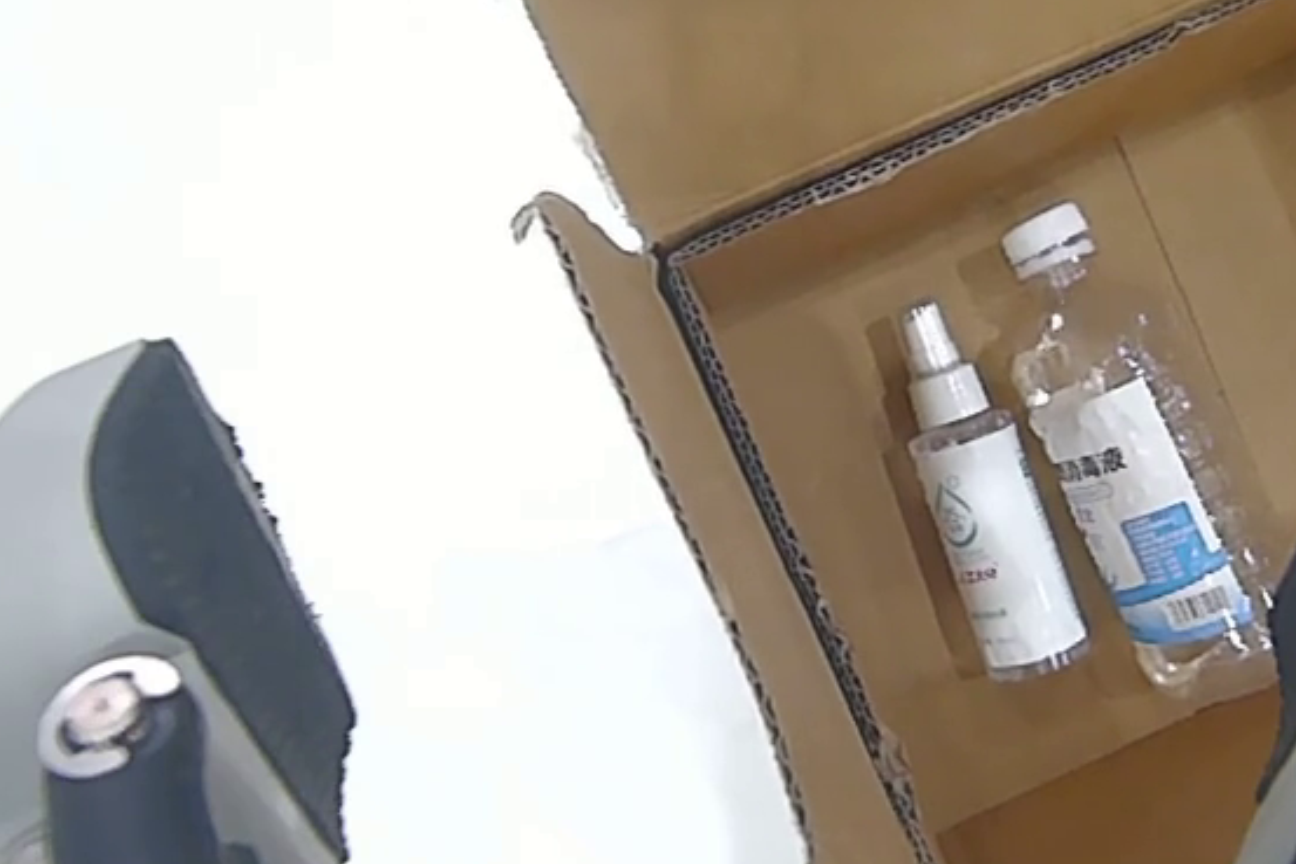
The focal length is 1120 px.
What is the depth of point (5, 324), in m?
0.43
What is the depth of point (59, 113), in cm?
43.2
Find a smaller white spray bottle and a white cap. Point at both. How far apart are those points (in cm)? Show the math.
Smaller white spray bottle: pixel (992, 516), depth ≈ 40.0 cm
White cap: pixel (1046, 237), depth ≈ 39.8 cm
Gap across the image ≈ 10.1 cm
Depth gap = 40.0 - 39.8 = 0.2 cm
Straight-line distance = √(gap across the image² + depth gap²) = √(10.1² + 0.2²) = 10.1 cm
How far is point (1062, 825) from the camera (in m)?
0.39
